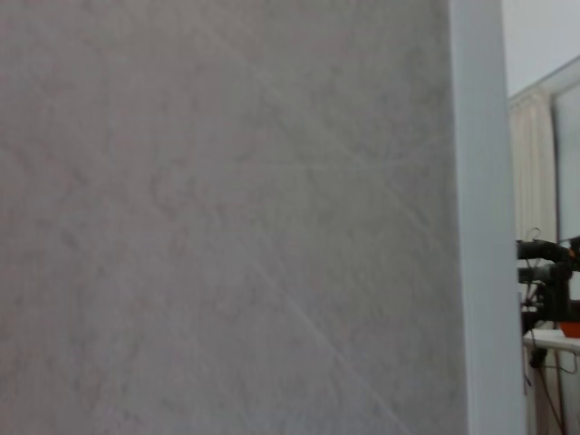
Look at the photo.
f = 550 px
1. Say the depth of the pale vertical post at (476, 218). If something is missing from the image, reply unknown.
About 20.4 inches from the camera.
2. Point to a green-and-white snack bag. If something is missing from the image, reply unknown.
unknown
